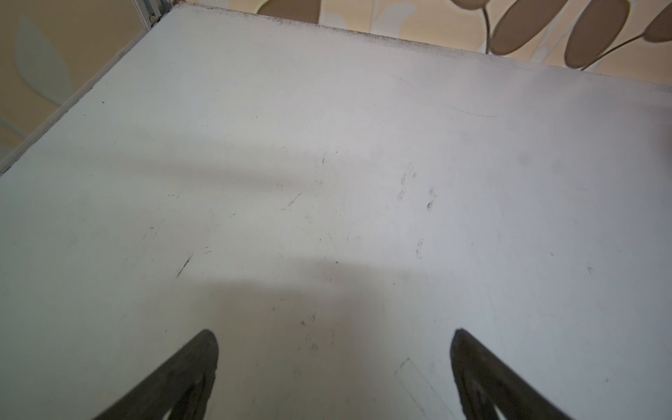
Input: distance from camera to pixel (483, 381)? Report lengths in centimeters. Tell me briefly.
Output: In camera coordinates, pixel (483, 381) has a depth of 7.5 centimeters.
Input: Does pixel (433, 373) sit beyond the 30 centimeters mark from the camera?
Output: no
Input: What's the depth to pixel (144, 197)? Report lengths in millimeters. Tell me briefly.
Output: The depth of pixel (144, 197) is 167 millimeters.
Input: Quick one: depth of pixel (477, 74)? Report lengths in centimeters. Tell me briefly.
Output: The estimated depth of pixel (477, 74) from the camera is 31.7 centimeters.
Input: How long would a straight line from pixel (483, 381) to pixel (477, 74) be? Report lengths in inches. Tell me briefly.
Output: In the real scene, pixel (483, 381) and pixel (477, 74) are separated by 14.1 inches, point to point.
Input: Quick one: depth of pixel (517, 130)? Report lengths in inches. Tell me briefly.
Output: The camera is separated from pixel (517, 130) by 10.3 inches.
